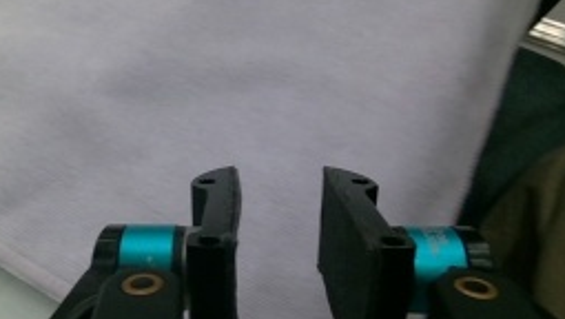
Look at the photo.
From where the camera sits, does the spot at pixel [422, 249] lie nearer than the spot at pixel [555, 167]? (yes/no)
=> yes
How much depth separates the spot at pixel [9, 140] from the spot at pixel [333, 98] (cm)?
=> 3.0 cm
How far off is the spot at pixel [399, 136] from whoever took this picture (cm)?
=> 20.6 cm
What's the spatial distance between the spot at pixel [492, 306] and the spot at pixel [428, 247] (cm)?
=> 1.6 cm
Checking: how far is the spot at pixel [492, 306] from my camera right now (cm)?
=> 6.9 cm
Say how far the spot at pixel [399, 136] is from the spot at pixel [333, 98]. [cm]
=> 3.3 cm
